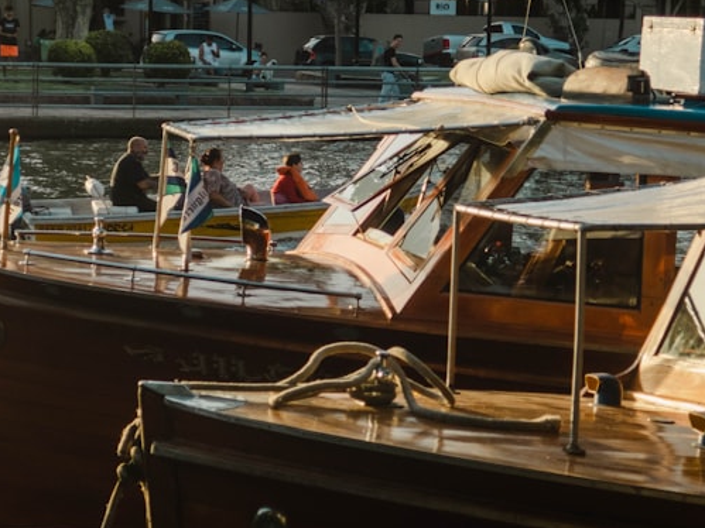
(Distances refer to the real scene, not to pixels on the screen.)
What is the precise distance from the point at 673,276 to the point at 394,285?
1.56 m

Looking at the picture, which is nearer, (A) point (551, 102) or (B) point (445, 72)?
(A) point (551, 102)

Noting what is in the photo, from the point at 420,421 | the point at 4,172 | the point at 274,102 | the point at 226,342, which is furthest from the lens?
the point at 274,102

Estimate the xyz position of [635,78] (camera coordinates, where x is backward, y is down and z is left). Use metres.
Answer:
(-10.89, -1.10, -1.67)

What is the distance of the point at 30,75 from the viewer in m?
40.7

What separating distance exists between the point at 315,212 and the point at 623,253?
8938mm

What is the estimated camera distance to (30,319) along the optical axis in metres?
9.99

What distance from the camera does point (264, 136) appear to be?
415 inches

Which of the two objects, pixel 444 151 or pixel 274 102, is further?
pixel 274 102

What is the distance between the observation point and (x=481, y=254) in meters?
10.0

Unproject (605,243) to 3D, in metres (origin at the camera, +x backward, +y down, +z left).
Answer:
(-9.89, -0.11, -1.36)

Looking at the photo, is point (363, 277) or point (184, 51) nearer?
point (363, 277)

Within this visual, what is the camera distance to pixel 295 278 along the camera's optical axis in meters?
10.9

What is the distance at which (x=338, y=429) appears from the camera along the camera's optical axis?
21.4 feet

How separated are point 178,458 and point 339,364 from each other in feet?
9.96

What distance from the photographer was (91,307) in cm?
984

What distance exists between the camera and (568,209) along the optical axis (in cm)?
664

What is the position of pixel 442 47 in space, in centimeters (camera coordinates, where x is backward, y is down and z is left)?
(-5733, -677, -282)

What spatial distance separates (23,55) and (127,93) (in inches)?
806

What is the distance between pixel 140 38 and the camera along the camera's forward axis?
209ft

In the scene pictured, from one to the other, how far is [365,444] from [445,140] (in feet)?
17.0

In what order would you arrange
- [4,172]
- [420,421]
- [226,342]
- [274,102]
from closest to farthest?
[420,421], [226,342], [4,172], [274,102]

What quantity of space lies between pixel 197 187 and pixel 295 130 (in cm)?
66
